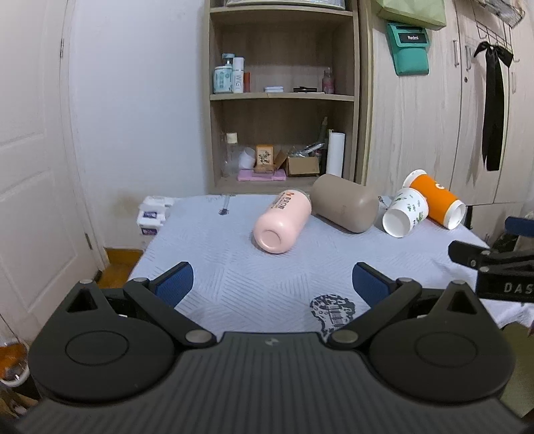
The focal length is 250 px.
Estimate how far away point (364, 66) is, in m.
0.65
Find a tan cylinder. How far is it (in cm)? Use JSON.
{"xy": [349, 204], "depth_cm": 36.4}
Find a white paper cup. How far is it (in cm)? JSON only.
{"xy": [407, 211], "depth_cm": 35.1}
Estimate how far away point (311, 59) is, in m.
0.89
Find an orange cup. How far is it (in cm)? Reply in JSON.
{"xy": [446, 208], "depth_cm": 38.2}
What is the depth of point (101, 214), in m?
1.21
